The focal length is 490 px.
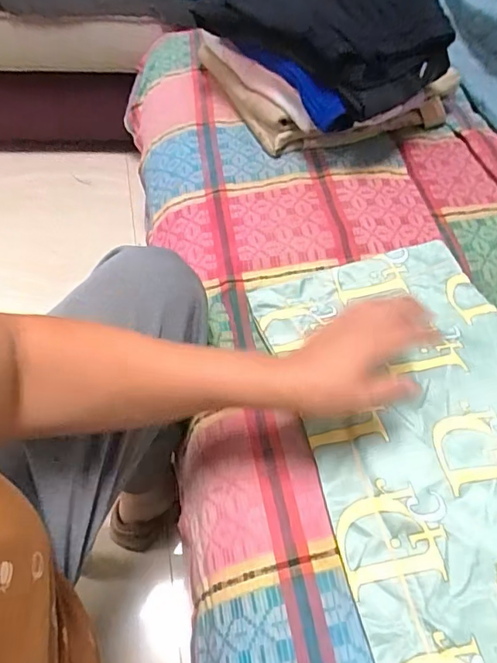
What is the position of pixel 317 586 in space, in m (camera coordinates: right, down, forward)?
(0.060, 0.221, 0.429)

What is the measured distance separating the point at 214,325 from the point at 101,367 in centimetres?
22.8

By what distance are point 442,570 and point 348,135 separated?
62.2 centimetres

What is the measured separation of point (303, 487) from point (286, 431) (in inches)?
2.22

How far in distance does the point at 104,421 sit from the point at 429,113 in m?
0.70

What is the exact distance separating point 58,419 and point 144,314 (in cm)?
13.3

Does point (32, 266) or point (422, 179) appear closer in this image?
point (422, 179)

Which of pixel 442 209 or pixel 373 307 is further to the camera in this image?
pixel 442 209

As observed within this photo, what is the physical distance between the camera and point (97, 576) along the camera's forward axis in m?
0.79

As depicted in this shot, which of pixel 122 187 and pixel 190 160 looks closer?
pixel 190 160

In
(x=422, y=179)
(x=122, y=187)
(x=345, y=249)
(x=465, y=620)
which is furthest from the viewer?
(x=122, y=187)

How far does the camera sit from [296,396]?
392mm

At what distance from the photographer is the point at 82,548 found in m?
0.48

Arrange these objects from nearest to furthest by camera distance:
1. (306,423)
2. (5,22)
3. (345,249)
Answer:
(306,423) → (345,249) → (5,22)

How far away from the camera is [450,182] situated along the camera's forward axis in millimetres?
733

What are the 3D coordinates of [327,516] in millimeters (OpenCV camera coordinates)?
(74, 171, 458)

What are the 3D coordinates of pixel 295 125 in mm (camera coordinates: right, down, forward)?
(70, -309, 721)

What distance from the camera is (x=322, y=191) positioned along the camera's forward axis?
0.70 metres

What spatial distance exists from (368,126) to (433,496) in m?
0.58

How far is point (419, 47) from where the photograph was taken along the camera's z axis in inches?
25.25

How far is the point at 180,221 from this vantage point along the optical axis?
69.4cm

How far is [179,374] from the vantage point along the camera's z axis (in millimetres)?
379

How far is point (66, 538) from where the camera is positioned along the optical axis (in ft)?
1.54
